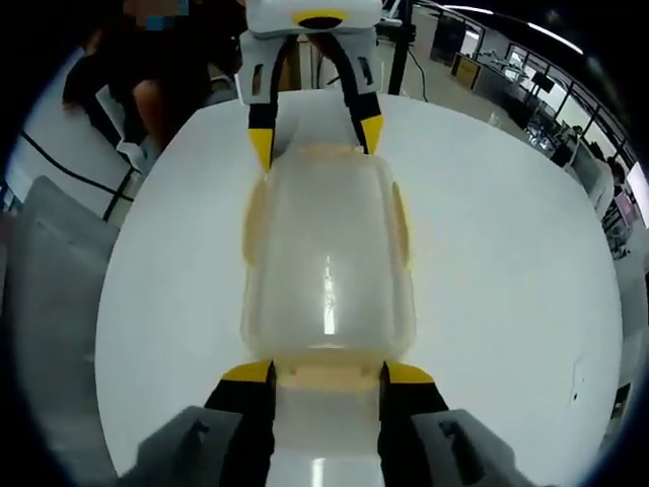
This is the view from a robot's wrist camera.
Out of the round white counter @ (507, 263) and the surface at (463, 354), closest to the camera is the surface at (463, 354).
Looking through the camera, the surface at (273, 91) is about 13 centimeters away.
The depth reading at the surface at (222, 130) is 23 centimeters.
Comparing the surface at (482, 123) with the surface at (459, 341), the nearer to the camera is the surface at (459, 341).
